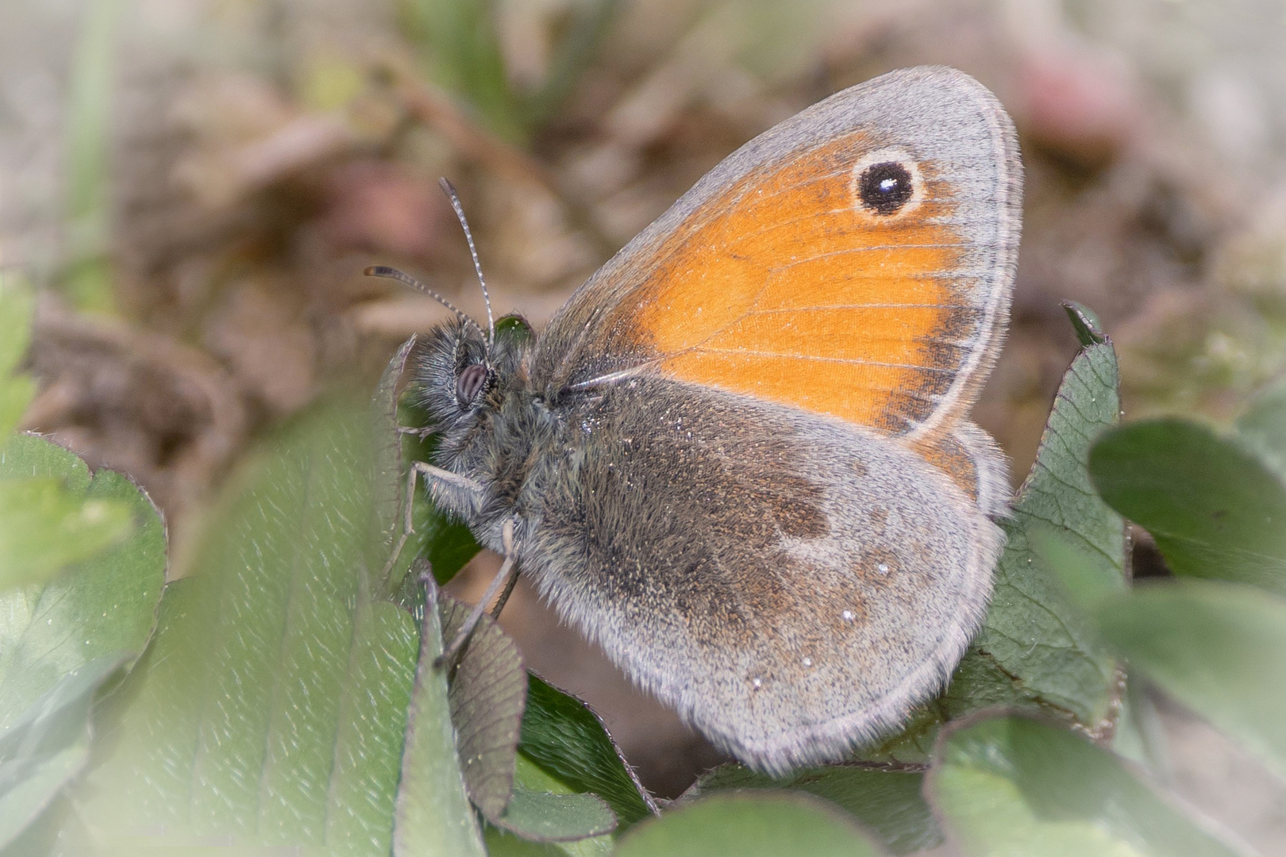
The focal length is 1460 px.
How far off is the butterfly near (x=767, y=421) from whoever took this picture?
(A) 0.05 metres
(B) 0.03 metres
A
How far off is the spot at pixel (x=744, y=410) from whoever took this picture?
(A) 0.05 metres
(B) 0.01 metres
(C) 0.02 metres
A
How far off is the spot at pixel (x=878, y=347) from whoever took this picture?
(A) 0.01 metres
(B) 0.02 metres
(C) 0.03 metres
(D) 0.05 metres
D
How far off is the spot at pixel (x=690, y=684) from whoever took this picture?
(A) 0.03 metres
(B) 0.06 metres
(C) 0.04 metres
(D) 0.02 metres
C
